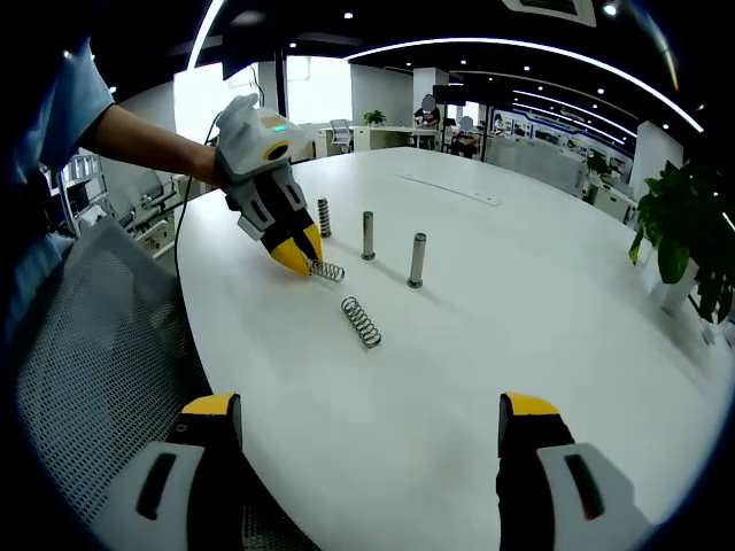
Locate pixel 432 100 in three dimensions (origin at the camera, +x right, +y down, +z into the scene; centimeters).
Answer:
(103.4, -314.8, 316.5)

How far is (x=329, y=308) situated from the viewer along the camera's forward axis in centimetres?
23.1

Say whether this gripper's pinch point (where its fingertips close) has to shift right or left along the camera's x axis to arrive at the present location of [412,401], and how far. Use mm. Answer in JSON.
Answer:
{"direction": "right", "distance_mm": 25}

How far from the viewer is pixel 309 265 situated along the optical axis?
10.33 inches

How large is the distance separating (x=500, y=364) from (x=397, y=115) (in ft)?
21.04

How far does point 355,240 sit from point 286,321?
162 mm

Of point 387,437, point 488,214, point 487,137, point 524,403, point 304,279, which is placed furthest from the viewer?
point 487,137

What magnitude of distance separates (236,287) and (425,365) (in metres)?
0.23

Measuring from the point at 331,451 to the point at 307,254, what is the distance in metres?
0.21

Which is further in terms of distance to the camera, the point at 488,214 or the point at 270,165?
the point at 488,214

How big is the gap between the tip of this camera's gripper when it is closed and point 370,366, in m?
0.05

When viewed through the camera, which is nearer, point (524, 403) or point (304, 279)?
point (524, 403)

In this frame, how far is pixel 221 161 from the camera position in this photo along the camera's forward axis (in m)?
0.18

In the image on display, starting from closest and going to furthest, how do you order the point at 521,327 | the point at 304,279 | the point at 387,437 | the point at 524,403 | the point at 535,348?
the point at 524,403
the point at 387,437
the point at 535,348
the point at 521,327
the point at 304,279

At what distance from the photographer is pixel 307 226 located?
25.7 centimetres

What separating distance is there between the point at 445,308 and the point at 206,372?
0.757 ft

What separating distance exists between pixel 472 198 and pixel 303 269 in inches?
16.90

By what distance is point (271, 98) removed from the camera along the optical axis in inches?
125.23

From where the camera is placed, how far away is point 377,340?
195 millimetres

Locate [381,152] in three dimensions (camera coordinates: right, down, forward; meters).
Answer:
(0.046, -0.609, 0.994)

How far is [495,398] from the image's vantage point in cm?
15.1

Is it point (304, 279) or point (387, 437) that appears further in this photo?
point (304, 279)

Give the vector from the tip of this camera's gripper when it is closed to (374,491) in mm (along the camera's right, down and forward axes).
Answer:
(-2, 62, -20)

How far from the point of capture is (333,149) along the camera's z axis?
13.498 ft

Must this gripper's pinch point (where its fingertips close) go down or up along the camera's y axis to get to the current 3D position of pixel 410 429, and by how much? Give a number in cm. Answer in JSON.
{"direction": "down", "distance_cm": 3.4}

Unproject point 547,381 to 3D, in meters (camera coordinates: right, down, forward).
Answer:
(0.149, 0.082, 0.154)

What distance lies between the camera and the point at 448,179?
0.61 meters
